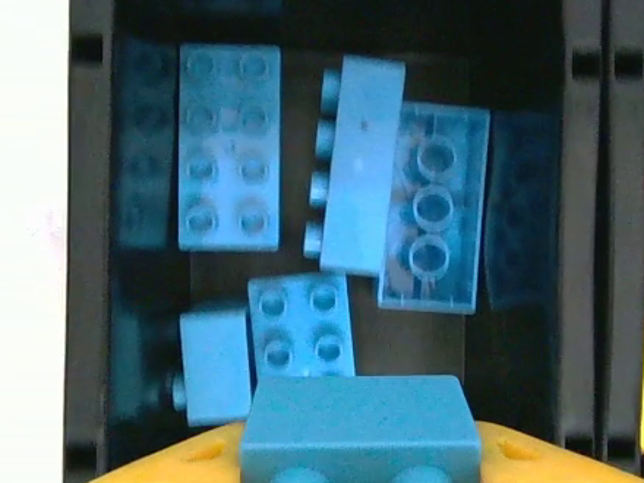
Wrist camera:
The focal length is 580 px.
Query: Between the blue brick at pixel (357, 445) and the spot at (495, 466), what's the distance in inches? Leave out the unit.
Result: 0.7
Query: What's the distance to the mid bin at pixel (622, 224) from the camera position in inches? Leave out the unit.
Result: 5.0
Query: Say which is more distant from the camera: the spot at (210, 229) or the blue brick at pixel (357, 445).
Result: spot at (210, 229)
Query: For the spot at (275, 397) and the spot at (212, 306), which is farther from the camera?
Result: spot at (212, 306)
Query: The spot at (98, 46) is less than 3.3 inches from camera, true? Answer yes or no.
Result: No.
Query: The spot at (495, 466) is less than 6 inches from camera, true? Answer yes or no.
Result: Yes.
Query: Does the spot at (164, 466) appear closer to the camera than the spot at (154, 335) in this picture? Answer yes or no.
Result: Yes.
